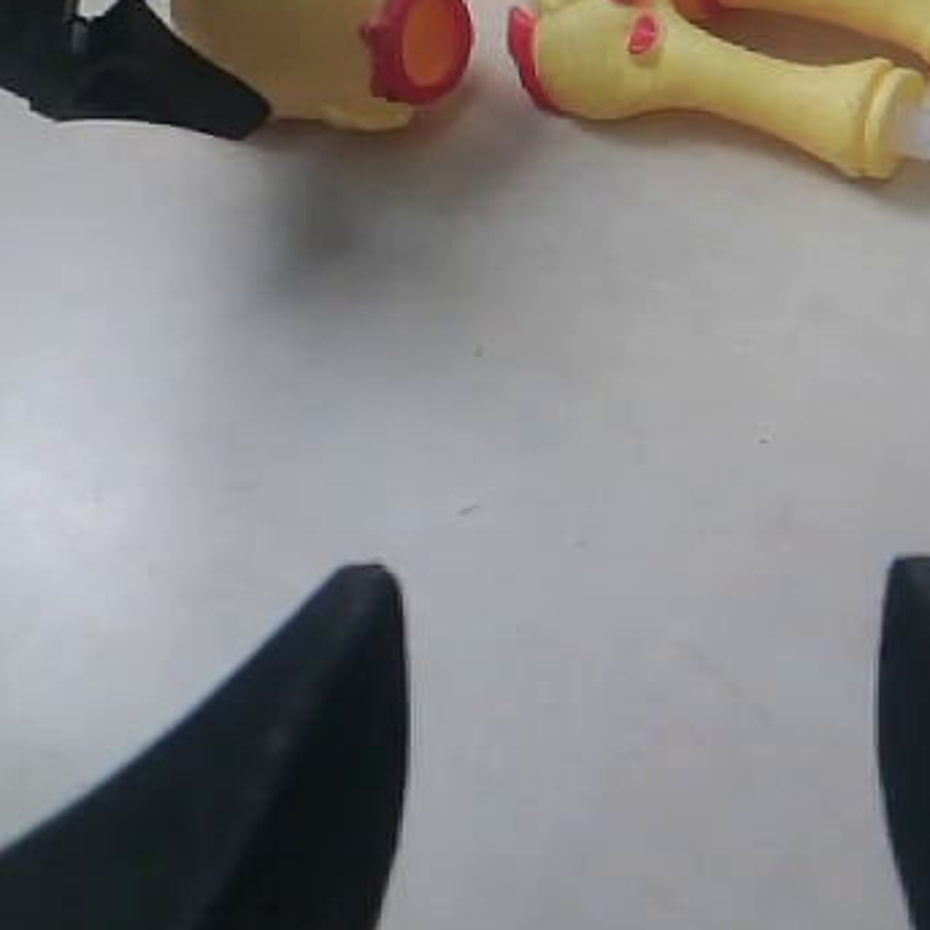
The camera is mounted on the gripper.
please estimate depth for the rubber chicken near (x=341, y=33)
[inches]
19.2 inches.
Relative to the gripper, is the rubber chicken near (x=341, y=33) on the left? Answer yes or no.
Yes.
